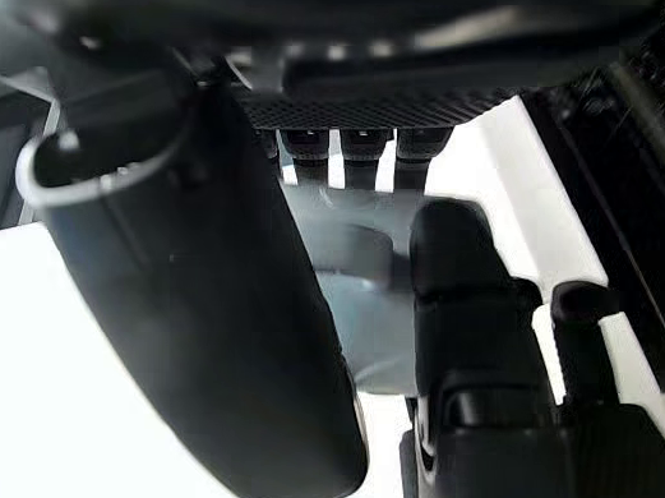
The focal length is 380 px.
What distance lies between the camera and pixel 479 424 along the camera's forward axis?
0.06m

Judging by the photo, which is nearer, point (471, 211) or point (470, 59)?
point (470, 59)

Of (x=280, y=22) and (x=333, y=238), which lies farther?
(x=333, y=238)

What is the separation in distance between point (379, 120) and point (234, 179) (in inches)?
1.54

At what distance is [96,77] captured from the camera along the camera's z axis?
4.7 cm

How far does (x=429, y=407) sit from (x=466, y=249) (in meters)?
0.03

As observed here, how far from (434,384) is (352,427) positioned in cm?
2.1

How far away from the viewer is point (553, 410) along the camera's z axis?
2.53 inches

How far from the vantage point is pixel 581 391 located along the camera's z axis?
12.8 cm

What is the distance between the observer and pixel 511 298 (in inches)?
2.97

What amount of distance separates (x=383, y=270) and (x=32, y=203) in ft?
0.22

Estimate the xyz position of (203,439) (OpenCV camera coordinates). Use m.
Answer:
(-0.021, 0.031, 0.065)

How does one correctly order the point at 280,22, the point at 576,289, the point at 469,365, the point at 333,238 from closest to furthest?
the point at 280,22 → the point at 469,365 → the point at 333,238 → the point at 576,289

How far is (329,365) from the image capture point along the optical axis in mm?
71

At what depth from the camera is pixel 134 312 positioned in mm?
53

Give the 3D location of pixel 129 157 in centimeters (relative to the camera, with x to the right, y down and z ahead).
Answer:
(-2.5, -1.1, 4.7)

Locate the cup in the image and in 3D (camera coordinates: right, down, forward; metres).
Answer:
(359, 308), at (0.006, 0.014, 0.094)

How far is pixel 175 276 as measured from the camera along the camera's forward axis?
0.05 meters
